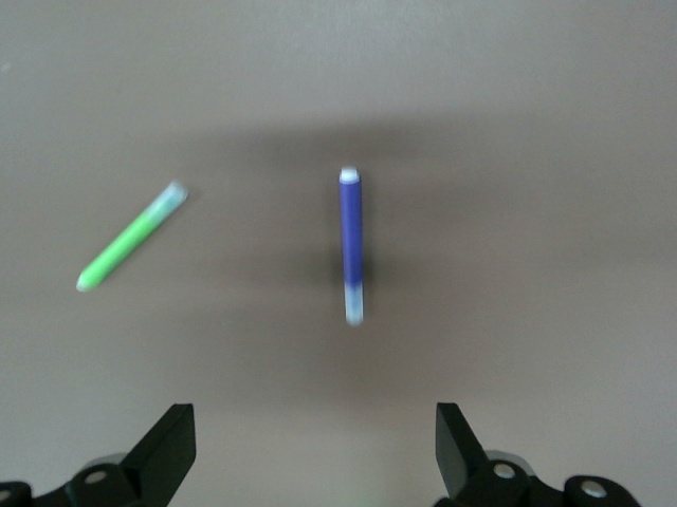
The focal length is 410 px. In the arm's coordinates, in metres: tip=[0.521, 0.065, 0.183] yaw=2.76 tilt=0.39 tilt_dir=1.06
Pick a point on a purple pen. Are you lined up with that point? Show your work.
Purple pen: at (352, 244)
Going straight down, the gripper lands at: (339, 231)
Offset right in the picture ≈ 0.010 m
Offset up in the picture ≈ -0.009 m
Picture right, in the arm's axes = (cos(yaw), sin(yaw)) = (cos(2.76), sin(2.76)) = (-0.928, 0.372)
Picture up, in the arm's axes = (-sin(yaw), cos(yaw)) = (-0.372, -0.928)
Move = offset right · picture right + offset up · picture up = 0.010 · (-0.928, 0.372) + (-0.009) · (-0.372, -0.928) = (-0.006, 0.012) m
New position = tip + move = (0.521, 0.065) + (-0.006, 0.012) = (0.515, 0.077) m
Distance to move = √((-0.006)² + 0.012²) = 0.013 m
Lined up (within 0.02 m)? 0.013 < 0.02, so yes
